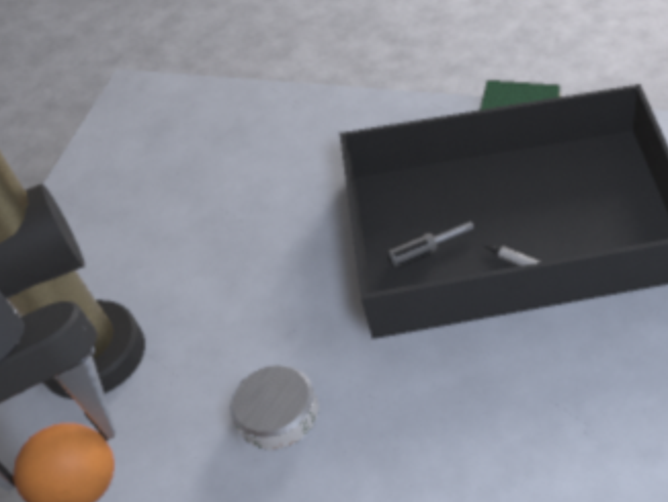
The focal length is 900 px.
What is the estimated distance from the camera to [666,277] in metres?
0.966

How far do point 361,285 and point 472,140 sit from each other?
0.944 ft

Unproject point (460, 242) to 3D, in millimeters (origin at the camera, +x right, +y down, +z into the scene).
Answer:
(151, -10, 1069)

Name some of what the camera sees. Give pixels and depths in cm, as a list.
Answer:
- can (273,406): 93.3 cm
- screwdriver (421,246): 104.7 cm

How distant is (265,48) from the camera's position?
247.8 centimetres

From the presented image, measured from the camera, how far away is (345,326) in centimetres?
102.4

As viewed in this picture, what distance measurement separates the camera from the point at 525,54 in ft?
7.526

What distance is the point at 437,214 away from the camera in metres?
1.105

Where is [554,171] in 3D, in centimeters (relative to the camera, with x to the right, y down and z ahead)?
(27.8, -10.2, 111.7)

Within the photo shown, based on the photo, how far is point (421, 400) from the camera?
94.3 cm

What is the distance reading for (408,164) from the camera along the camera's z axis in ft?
3.807

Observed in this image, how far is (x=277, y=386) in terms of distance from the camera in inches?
37.31
